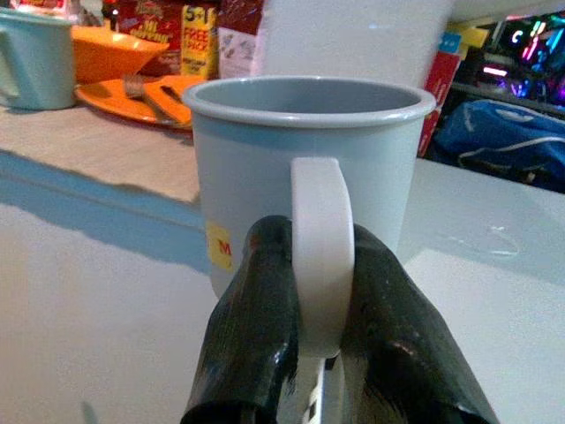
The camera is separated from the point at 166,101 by 427 mm.
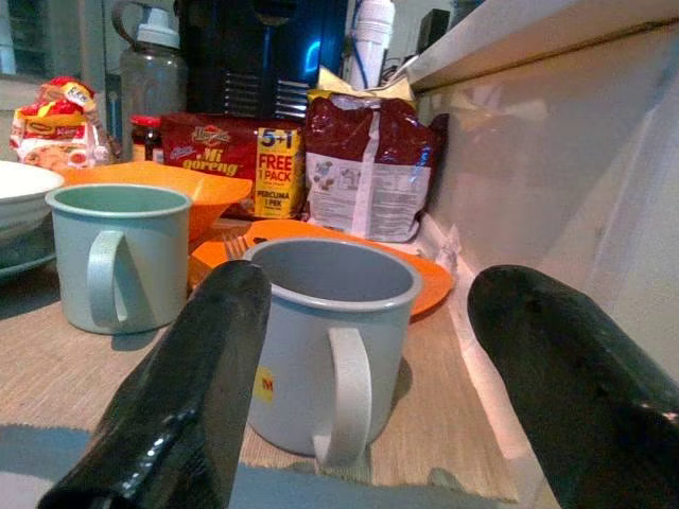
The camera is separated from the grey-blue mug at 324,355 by 170 mm.
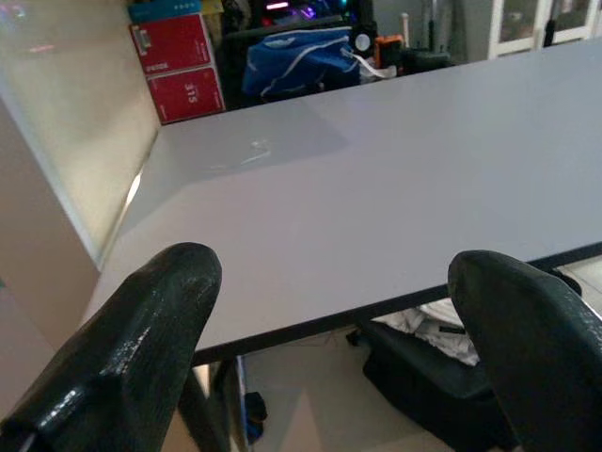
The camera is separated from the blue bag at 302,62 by 930 mm.
